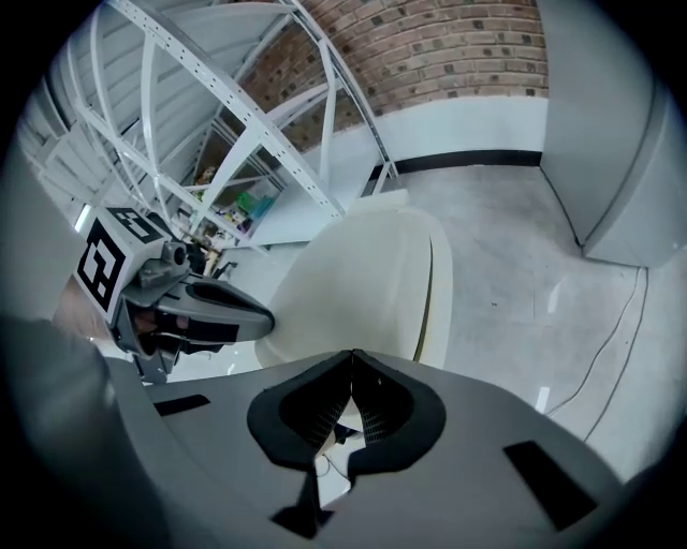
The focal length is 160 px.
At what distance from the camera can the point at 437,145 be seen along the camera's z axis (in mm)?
651

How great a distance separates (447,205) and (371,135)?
529 mm

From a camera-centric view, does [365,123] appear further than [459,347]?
Yes

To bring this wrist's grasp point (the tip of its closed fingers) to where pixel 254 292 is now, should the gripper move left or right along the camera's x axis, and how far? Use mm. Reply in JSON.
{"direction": "left", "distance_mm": 722}

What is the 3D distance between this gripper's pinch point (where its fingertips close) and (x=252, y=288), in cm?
132.2

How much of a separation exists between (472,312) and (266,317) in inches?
21.40

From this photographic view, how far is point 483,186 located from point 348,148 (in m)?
0.772

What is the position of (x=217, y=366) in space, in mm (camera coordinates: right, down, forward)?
(-1191, 854, 1102)

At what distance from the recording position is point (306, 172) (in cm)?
37.4

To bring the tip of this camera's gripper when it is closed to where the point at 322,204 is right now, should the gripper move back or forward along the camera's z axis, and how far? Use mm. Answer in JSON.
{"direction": "forward", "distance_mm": 367}

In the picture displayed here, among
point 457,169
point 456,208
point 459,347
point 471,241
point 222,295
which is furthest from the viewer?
point 457,169

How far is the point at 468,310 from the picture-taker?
17.00 inches

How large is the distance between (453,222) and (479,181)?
304 millimetres

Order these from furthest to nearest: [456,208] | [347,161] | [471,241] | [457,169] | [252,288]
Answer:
1. [252,288]
2. [347,161]
3. [457,169]
4. [456,208]
5. [471,241]

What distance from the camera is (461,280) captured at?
0.481m

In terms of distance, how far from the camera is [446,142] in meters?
0.618

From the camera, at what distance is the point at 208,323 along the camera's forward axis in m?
0.108

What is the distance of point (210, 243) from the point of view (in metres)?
1.926

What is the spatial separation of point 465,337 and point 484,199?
1.899 ft

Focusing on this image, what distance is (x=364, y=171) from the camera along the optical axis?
735mm

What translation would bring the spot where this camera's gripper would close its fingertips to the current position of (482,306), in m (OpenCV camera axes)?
(0.419, 0.053, 0.308)

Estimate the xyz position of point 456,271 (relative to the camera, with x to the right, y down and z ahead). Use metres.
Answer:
(0.370, 0.000, 0.501)

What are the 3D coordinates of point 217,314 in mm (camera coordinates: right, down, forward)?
(-112, 37, 113)

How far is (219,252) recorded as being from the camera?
217.2 centimetres

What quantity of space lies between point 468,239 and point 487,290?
0.205 metres

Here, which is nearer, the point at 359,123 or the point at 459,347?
the point at 459,347

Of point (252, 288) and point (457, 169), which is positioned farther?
point (252, 288)
